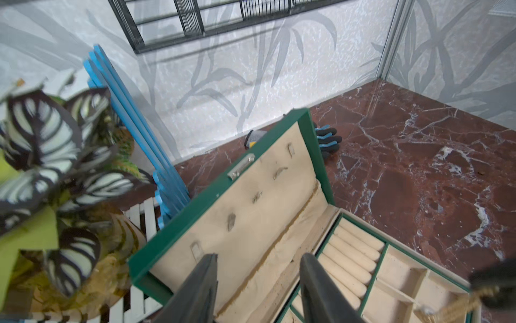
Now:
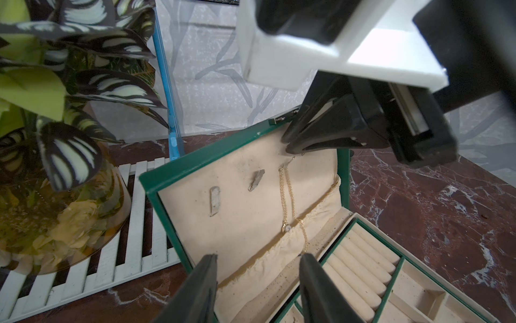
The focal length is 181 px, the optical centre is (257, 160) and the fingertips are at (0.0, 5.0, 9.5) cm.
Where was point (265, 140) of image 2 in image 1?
[230, 189]
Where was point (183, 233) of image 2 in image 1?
[175, 286]
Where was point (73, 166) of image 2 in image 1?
[78, 266]
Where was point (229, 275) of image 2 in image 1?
[227, 300]
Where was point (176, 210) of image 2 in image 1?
[165, 273]
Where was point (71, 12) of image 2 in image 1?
[45, 144]
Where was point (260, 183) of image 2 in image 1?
[235, 222]
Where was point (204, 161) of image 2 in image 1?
[179, 232]
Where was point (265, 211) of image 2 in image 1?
[248, 239]
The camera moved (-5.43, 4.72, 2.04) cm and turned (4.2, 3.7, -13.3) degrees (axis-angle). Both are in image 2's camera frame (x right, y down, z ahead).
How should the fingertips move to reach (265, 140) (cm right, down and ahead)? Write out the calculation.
In image 1: (230, 189)
Lens distortion: small
Corrected for the turn = (230, 189) rotated by (-4.2, -3.7, 13.3) degrees = (210, 195)
Disparity in x = 210 - 265 = -55 px
Pixels from centre = 210 - 257 = -47 px
Depth = (focal length × move right - pixels from centre × move ahead) / disparity = (181 × (-5.43) - (-47) × 2.04) / (-55) = (-982.83 - (-95.88)) / (-55) = -886.95 / (-55) = 16.1 cm
Right of the camera = (x - centre x) × depth / focal length = (265 - 257) × 16.1 / 181 = 0.7 cm
Down from the camera = (y - centre y) × depth / focal length = (140 - 160) × 16.1 / 181 = -1.8 cm
From the fingertips = (right, down, depth) - fingertips = (0.7, -1.8, 16.1) - (0.0, 5.0, 9.5) = (0.7, -6.8, 6.6) cm
Between the fingers? no
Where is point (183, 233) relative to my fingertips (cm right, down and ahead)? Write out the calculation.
In image 1: (175, 286)
Lens distortion: small
Corrected for the turn = (175, 286) rotated by (-4.2, -3.7, 13.3) degrees = (124, 286)
Disparity in x = 124 - 183 = -59 px
Pixels from centre = 124 - 257 = -133 px
Depth = (focal length × move right - pixels from centre × move ahead) / disparity = (181 × (-5.43) - (-133) × 2.04) / (-59) = (-982.83 - (-271.32)) / (-59) = -711.51 / (-59) = 12.1 cm
Right of the camera ≈ -4.9 cm
Down from the camera ≈ 4.6 cm
From the fingertips = (right, down, depth) - fingertips = (-4.9, 4.6, 12.1) - (0.0, 5.0, 9.5) = (-4.9, -0.4, 2.6) cm
Between the fingers? no
